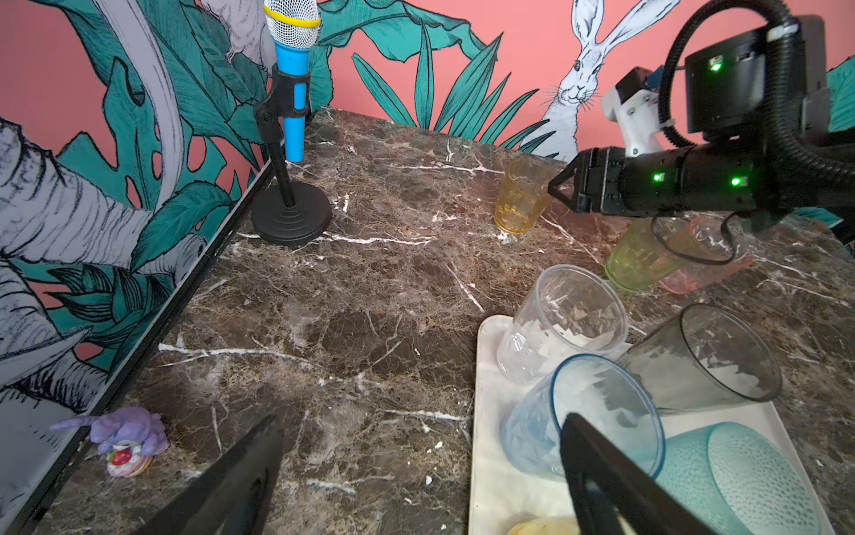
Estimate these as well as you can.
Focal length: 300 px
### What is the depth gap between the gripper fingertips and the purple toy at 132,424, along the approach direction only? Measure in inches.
around 4.3 inches

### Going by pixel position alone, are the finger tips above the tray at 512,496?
yes

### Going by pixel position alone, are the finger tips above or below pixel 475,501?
above

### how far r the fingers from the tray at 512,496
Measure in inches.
around 11.1 inches

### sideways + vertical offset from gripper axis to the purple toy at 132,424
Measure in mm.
left: 238 millimeters, then down: 142 millimeters

